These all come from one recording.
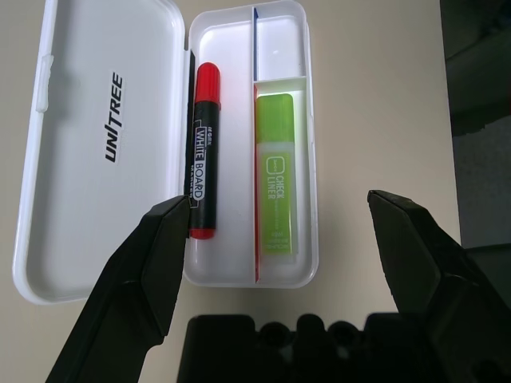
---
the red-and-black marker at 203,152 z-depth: 20.8 cm
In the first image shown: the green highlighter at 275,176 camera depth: 20.1 cm
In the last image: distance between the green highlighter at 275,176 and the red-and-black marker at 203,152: 5.0 cm
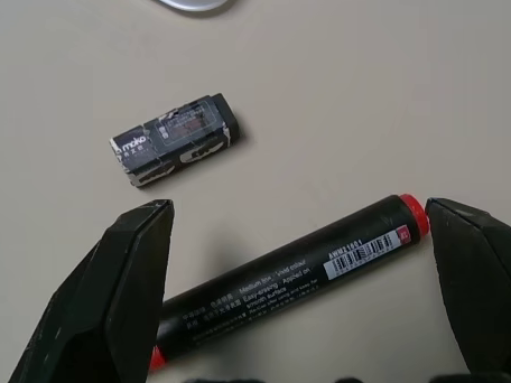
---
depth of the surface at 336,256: 14.0 cm
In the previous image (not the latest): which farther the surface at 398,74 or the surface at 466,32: the surface at 466,32
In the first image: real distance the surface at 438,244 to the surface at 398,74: 17.0 cm
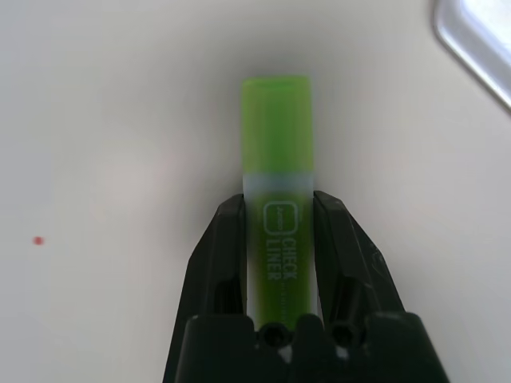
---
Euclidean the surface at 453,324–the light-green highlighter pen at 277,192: 9.4 cm
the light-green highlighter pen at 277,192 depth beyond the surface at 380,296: 3.7 cm
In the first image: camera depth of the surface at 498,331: 6.2 cm
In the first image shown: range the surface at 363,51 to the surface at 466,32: 95.3 cm
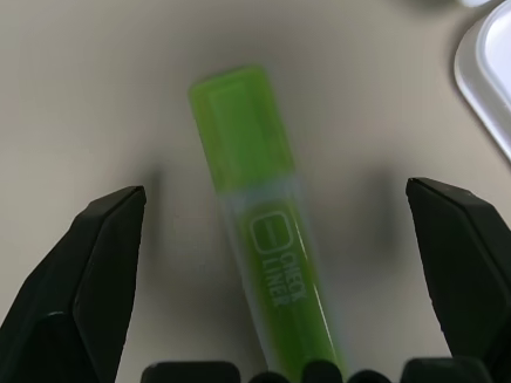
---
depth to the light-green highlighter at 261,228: 13.3 cm
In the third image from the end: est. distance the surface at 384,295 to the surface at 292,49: 10.2 cm
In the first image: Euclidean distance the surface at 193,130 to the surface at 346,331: 17.8 cm
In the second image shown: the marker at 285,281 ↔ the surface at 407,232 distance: 4.3 cm
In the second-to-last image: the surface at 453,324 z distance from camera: 12.9 cm
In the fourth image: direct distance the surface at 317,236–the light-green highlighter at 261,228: 2.1 cm
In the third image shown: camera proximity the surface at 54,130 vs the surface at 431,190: the surface at 431,190
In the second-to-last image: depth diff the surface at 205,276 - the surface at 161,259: -6.5 cm
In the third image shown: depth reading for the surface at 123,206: 14.6 cm
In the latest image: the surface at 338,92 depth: 14.4 cm
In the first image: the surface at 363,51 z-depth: 22.2 cm
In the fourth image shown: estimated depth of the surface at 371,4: 14.3 cm
